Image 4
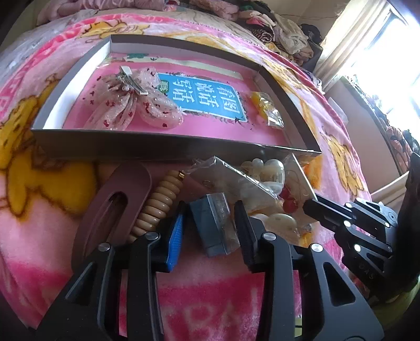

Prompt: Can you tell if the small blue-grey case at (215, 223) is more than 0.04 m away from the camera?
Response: Yes.

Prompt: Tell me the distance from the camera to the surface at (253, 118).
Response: Approx. 0.211 m.

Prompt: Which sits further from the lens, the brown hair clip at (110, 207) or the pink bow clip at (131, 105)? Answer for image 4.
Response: The pink bow clip.

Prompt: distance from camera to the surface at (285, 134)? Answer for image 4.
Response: Approx. 0.224 m.

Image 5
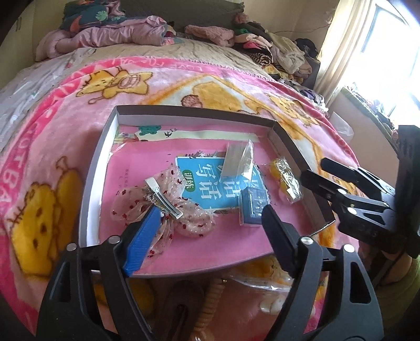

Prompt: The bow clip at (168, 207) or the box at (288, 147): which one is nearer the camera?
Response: The bow clip.

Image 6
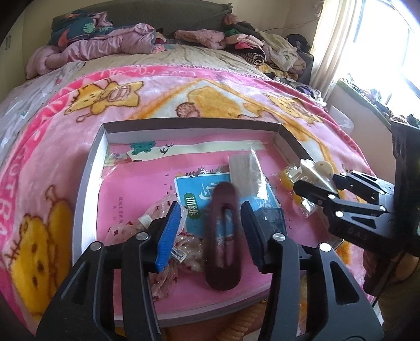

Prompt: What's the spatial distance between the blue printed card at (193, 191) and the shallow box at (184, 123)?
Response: Approx. 0.103 m.

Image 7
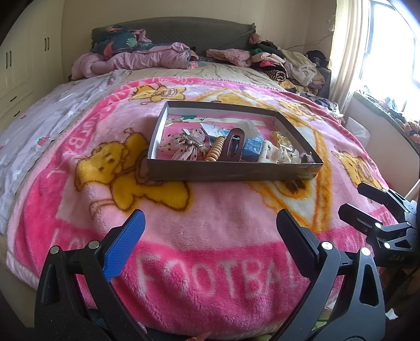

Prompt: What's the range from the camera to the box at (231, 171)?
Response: Approx. 0.228 m.

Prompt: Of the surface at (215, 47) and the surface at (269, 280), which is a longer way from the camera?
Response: The surface at (215, 47).

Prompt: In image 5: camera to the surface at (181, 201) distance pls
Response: Approx. 0.154 m.

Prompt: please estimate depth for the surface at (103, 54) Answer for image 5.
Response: Approx. 0.559 m.

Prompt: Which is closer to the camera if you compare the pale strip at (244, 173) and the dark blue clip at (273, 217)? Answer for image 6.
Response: The dark blue clip.

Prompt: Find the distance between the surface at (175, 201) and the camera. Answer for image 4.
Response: Approx. 0.123 m.

